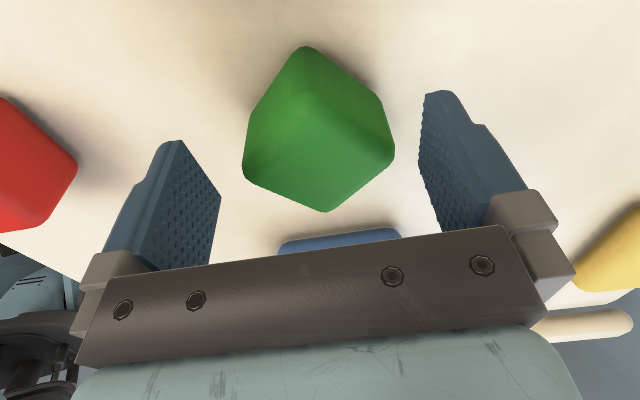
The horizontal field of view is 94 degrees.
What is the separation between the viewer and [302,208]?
255mm

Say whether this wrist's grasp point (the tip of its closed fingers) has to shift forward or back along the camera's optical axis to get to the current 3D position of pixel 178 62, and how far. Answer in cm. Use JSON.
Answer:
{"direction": "forward", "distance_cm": 2.5}

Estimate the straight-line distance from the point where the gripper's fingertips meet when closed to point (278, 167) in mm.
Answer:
17

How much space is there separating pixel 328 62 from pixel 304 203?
7.1cm

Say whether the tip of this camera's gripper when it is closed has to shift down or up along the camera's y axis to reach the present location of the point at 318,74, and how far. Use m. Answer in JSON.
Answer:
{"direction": "up", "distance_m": 0.034}

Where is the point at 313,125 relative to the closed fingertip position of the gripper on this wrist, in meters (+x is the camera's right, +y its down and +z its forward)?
(0.003, -0.010, -0.008)

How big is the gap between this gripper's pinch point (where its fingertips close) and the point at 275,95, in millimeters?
34

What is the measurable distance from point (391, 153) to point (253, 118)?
0.074m

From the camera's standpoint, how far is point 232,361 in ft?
0.191

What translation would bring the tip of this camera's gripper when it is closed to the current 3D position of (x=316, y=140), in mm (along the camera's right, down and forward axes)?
(4, -5, -3)

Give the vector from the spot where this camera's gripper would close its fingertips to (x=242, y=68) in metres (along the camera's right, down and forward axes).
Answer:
(-0.036, -0.049, 0.029)

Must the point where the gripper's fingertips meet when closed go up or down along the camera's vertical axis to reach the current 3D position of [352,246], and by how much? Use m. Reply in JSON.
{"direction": "down", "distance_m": 0.031}

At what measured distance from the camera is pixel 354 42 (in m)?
0.151

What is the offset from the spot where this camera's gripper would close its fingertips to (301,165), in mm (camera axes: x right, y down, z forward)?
(-3, 5, 8)

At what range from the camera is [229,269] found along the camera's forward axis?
7.0 cm

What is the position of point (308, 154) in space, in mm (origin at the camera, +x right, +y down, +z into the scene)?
(-5, -20, 133)

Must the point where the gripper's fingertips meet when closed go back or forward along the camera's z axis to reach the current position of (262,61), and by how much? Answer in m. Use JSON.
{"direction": "forward", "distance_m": 0.027}

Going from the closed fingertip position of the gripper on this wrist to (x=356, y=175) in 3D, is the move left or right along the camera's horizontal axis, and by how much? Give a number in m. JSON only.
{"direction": "right", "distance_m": 0.023}

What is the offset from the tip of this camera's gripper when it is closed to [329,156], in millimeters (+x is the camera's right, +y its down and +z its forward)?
(9, 1, 5)

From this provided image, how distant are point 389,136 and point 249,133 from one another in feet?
0.230
